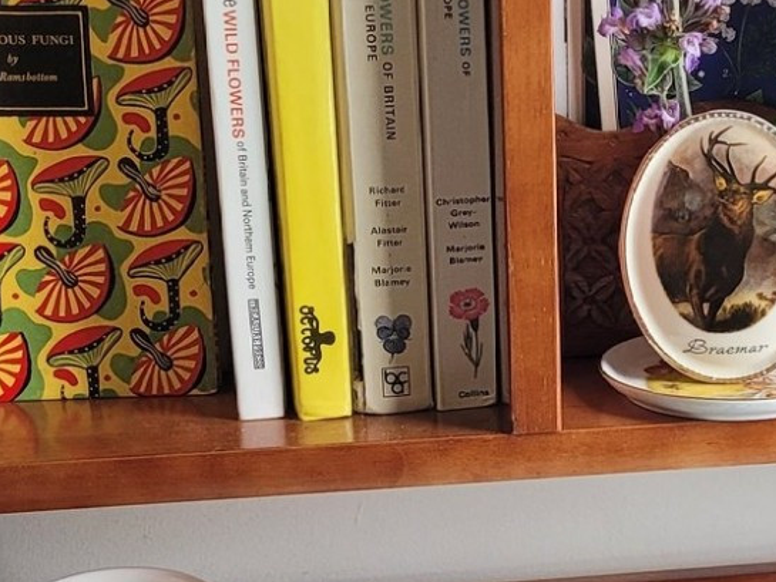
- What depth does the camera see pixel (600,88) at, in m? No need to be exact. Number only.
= 1.11
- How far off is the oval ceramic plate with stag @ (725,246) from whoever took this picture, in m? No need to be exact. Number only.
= 1.08
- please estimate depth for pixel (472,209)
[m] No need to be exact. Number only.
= 1.06
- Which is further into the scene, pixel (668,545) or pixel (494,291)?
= pixel (668,545)
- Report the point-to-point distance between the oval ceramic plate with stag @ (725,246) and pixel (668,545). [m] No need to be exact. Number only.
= 0.20
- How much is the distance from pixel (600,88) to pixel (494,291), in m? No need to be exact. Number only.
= 0.09
